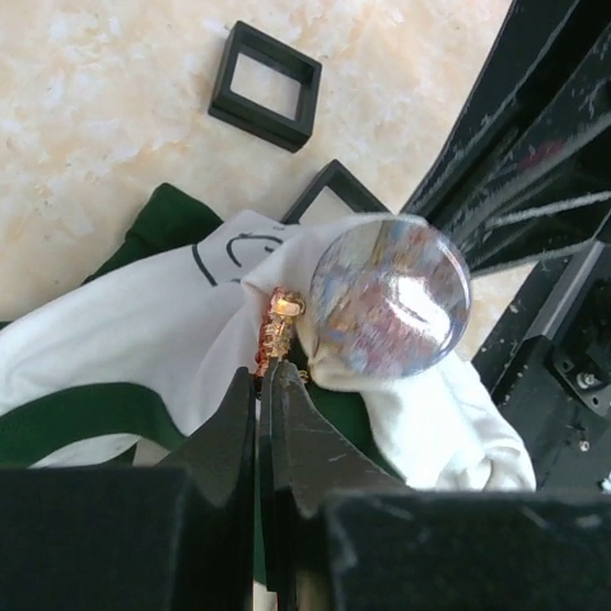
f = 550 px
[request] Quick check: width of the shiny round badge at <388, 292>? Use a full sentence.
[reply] The width across the shiny round badge at <388, 292> works out to 1.7 inches.
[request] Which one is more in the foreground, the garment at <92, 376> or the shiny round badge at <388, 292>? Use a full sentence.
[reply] The nearer to the camera, of the garment at <92, 376> and the shiny round badge at <388, 292>, is the shiny round badge.
